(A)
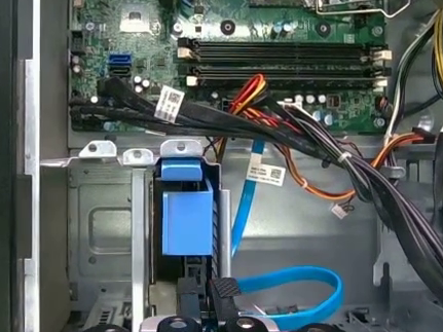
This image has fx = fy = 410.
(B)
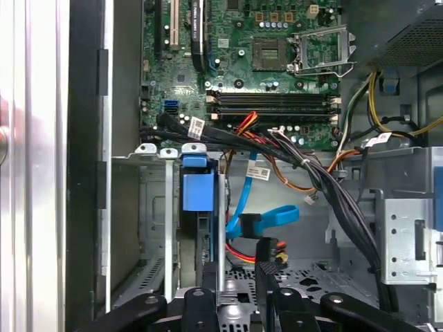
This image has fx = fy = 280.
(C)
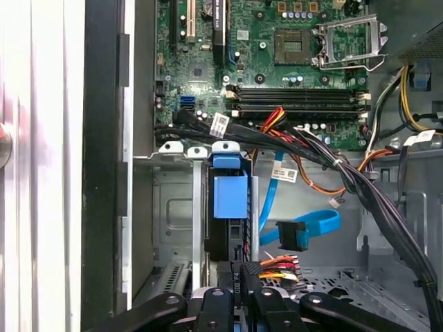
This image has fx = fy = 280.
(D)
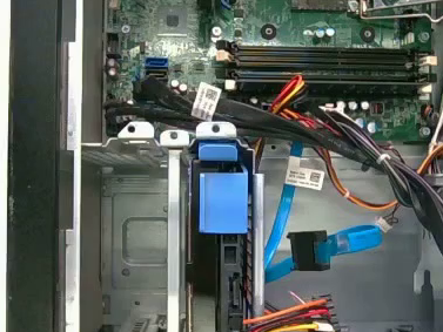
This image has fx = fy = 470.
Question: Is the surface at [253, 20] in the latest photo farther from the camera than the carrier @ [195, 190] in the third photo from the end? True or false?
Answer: true

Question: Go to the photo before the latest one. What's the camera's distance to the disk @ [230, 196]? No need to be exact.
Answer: ~7 in

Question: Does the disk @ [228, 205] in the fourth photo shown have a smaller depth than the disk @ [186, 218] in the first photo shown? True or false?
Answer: false

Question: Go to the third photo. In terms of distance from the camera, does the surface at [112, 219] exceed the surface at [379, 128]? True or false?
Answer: false

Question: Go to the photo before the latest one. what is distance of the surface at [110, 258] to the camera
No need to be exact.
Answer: ~6 in

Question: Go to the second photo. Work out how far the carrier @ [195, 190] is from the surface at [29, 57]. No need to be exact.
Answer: ~13 in

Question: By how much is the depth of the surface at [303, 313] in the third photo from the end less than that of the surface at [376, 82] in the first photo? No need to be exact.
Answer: 8 in

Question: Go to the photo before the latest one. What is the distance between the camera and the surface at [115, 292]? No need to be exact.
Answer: ~6 in

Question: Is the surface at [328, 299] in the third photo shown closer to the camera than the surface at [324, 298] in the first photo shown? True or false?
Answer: true

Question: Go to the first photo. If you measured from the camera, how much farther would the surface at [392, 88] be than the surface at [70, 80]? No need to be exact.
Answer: ~2 in

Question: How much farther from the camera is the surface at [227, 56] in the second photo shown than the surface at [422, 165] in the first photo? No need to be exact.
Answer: 2 in

